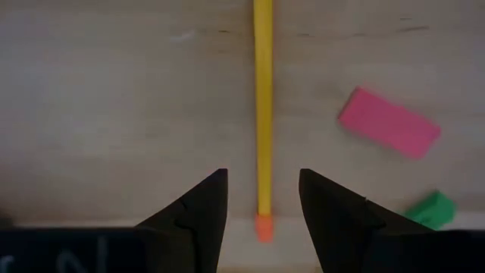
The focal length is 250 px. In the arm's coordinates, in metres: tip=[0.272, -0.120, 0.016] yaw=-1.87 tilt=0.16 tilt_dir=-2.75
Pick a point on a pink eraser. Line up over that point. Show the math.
Pink eraser: at (380, 120)
Where the gripper would land: (260, 158)
Gap right in the picture: about 0.060 m
Gap up in the picture: about 0.020 m
Picture right, in the arm's axes = (cos(yaw), sin(yaw)) = (cos(-1.87), sin(-1.87)) = (-0.295, -0.956)
Picture up, in the arm's axes = (-sin(yaw), cos(yaw)) = (0.956, -0.295)
Move = gap right * picture right + gap up * picture up = 0.060 * (-0.295, -0.956) + 0.020 * (0.956, -0.295) = (0.001, -0.063) m
Target = tip + move = (0.272, -0.120) + (0.001, -0.063) = (0.273, -0.183) m
Length of the move = sqrt(0.001^2 + (-0.063)^2) = 0.063 m
Already lined up (within 0.02 m)? 0.063 >= 0.02, so no
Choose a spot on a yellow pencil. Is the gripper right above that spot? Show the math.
Yellow pencil: at (267, 235)
Where the gripper would land: (260, 158)
Gap right in the picture: about 0.006 m
Gap up in the picture: about -0.056 m
Picture right, in the arm's axes = (cos(yaw), sin(yaw)) = (cos(-1.87), sin(-1.87)) = (-0.295, -0.956)
Picture up, in the arm's axes = (-sin(yaw), cos(yaw)) = (0.956, -0.295)
Move = gap right * picture right + gap up * picture up = 0.006 * (-0.295, -0.956) + (-0.056) * (0.956, -0.295) = (-0.055, 0.011) m
Target = tip + move = (0.272, -0.120) + (-0.055, 0.011) = (0.217, -0.109) m
Length of the move = sqrt((-0.055)^2 + 0.011^2) = 0.056 m
Lined up (within 0.02 m)? 0.056 >= 0.02, so no
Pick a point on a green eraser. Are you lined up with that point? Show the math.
Green eraser: at (432, 212)
Where the gripper would land: (260, 158)
Gap right in the picture: about 0.110 m
Gap up in the picture: about -0.044 m
Picture right, in the arm's axes = (cos(yaw), sin(yaw)) = (cos(-1.87), sin(-1.87)) = (-0.295, -0.956)
Picture up, in the arm's axes = (-sin(yaw), cos(yaw)) = (0.956, -0.295)
Move = gap right * picture right + gap up * picture up = 0.110 * (-0.295, -0.956) + (-0.044) * (0.956, -0.295) = (-0.075, -0.092) m
Target = tip + move = (0.272, -0.120) + (-0.075, -0.092) = (0.197, -0.212) m
Length of the move = sqrt((-0.075)^2 + (-0.092)^2) = 0.119 m
Lined up (within 0.02 m)? 0.119 >= 0.02, so no
